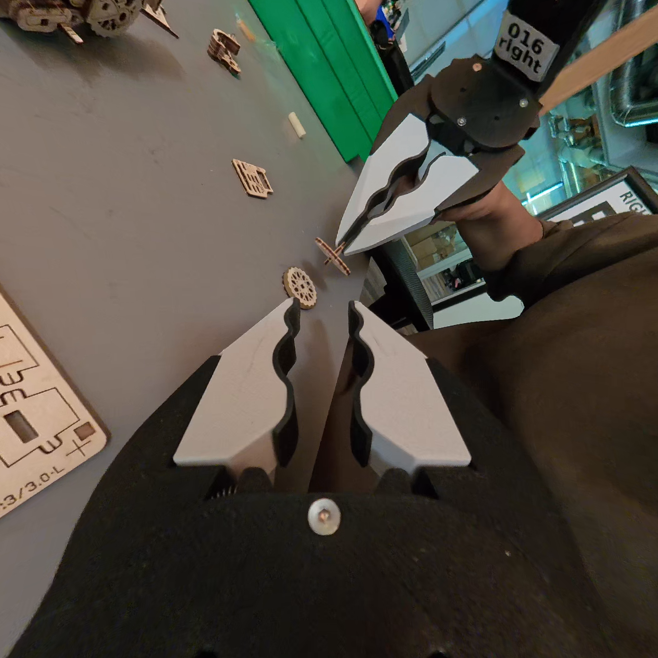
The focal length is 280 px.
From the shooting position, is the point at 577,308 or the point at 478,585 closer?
the point at 478,585

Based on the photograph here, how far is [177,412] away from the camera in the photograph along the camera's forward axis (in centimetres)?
7.4

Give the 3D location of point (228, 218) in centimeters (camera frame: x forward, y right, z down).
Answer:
(18.1, -6.6, -7.2)

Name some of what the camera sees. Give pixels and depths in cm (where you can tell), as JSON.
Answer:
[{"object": "wheel", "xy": [332, 257], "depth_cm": 19.3}, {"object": "white peg", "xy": [296, 124], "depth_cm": 32.3}, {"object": "small sub-assembly", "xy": [224, 49]}, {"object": "green panel", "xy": [327, 71], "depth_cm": 38.2}]

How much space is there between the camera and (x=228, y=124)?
220mm

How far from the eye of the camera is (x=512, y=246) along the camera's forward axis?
12.87 inches

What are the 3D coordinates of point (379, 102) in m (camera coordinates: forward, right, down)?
(0.389, 0.071, -0.319)

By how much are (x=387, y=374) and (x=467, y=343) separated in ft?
0.780

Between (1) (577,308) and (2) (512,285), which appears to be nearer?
(1) (577,308)

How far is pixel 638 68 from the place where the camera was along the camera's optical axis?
2546 mm

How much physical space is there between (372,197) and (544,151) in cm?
667.7

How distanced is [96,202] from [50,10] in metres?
0.078

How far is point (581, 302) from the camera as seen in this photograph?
0.777ft

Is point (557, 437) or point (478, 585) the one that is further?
point (557, 437)

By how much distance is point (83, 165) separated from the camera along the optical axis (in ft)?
0.391

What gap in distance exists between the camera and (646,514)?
13.5 centimetres

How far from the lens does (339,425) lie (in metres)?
0.215

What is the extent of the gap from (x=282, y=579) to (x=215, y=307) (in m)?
0.128
